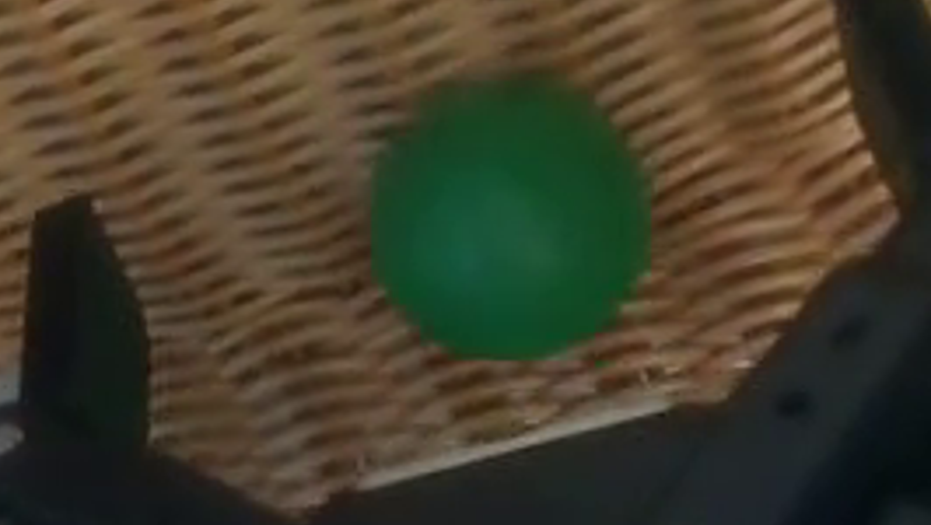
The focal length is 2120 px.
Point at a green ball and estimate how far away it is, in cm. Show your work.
Location: (509, 194)
Edge pixels: (509, 78), (509, 358)
Size in the image = 358 − 78 = 280 px
True size ≈ 4.4 cm
Depth = focal length × true size ÷ size in the image = 2120 × 4.4 ÷ 280 = 33.3 cm
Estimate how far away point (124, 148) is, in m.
0.35
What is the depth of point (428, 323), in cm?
34.7
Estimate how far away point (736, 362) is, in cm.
35.4
